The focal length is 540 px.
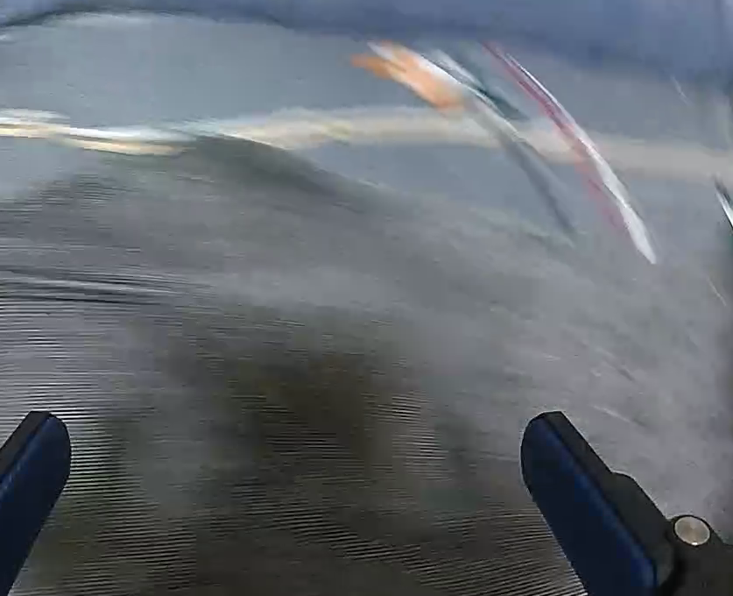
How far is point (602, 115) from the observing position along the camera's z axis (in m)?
0.36

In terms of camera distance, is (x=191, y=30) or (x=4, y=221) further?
(x=191, y=30)

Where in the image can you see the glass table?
(207, 117)

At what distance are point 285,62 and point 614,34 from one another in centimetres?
30.0

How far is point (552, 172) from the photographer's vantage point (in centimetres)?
29.4

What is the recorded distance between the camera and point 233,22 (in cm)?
32.3

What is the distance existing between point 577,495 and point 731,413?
208 mm

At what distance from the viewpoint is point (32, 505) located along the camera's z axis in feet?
0.26

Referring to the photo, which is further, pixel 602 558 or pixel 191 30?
pixel 191 30

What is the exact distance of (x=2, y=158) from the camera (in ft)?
0.64

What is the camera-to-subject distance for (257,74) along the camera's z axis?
0.936ft

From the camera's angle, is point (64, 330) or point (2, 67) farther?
point (2, 67)

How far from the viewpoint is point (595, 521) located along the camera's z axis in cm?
8.0

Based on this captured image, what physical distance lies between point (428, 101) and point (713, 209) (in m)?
0.22

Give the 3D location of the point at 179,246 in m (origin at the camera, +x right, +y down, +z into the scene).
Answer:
(-0.067, -0.018, 0.184)

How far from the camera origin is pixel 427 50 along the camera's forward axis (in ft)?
1.19

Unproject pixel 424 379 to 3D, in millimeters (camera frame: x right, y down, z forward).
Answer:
(20, 28, 183)

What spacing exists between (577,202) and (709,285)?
102 millimetres
